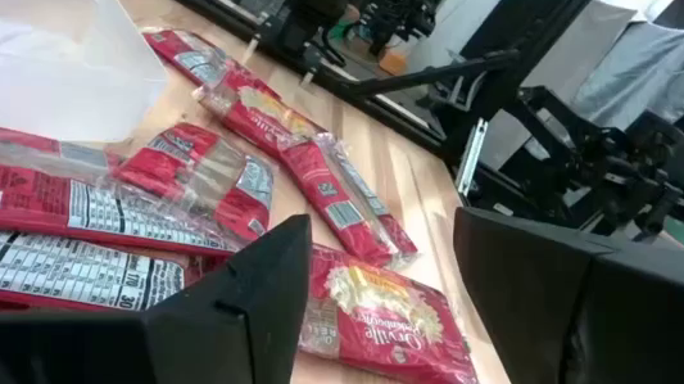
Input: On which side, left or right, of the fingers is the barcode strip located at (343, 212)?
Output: Left.
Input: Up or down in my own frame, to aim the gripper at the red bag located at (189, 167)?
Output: Down.
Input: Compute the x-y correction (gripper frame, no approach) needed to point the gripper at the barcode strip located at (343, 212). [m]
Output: 0.011 m to the left, 0.139 m down.
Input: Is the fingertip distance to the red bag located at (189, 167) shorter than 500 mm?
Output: Yes.
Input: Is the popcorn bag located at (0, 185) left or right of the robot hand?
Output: Left.
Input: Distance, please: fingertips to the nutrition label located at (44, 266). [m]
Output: Approx. 0.175 m.
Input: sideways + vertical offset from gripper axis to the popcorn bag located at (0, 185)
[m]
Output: 0.185 m to the left, 0.030 m down.
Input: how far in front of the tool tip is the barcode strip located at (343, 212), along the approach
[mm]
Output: Approx. 278 mm.
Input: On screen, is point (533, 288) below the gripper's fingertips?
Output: Yes.
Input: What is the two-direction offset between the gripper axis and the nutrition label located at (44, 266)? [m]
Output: 0.151 m to the left, 0.059 m down.
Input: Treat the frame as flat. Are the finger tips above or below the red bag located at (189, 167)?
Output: Below.
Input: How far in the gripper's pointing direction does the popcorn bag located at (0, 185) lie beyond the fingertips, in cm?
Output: Approx. 9.5 cm.
